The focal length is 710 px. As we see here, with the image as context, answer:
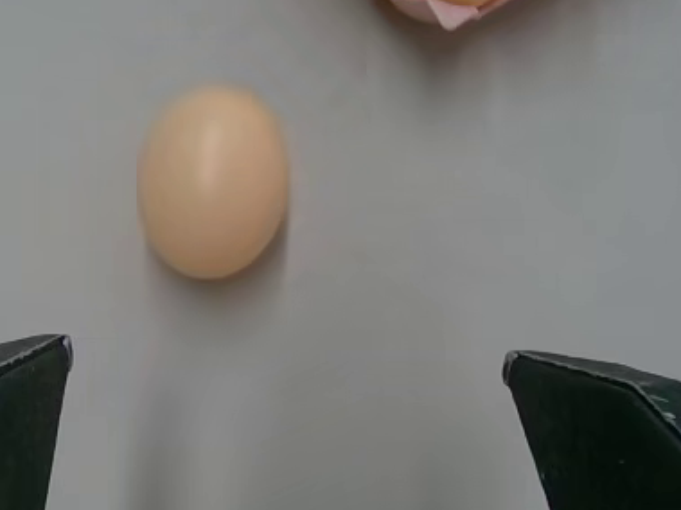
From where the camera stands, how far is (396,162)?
0.210 meters

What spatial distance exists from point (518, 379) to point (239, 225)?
82 mm

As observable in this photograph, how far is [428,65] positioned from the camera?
22.4 cm

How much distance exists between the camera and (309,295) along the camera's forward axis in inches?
7.48

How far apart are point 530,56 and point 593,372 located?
0.548ft

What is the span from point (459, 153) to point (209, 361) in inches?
3.74

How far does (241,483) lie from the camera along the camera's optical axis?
0.171m

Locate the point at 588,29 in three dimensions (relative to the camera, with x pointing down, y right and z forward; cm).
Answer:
(-6.9, 7.6, 23.9)

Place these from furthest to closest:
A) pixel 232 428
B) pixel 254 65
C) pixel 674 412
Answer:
pixel 254 65
pixel 232 428
pixel 674 412

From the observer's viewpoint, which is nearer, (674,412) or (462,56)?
(674,412)

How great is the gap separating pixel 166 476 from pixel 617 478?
0.387ft

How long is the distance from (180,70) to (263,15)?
0.104 ft

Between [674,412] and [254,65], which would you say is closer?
[674,412]

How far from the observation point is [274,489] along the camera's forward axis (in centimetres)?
17.2

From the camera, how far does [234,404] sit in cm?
17.6

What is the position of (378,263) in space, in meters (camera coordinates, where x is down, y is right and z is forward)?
(0.002, 0.010, 0.198)

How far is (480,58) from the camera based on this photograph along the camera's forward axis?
0.749 ft

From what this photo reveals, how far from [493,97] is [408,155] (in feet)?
0.111

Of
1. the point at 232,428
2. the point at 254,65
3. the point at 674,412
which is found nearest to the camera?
the point at 674,412

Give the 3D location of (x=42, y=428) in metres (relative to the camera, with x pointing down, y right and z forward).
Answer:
(0.021, -0.036, 0.082)

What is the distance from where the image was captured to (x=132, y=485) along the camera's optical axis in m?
0.164

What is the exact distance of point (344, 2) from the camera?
0.736ft
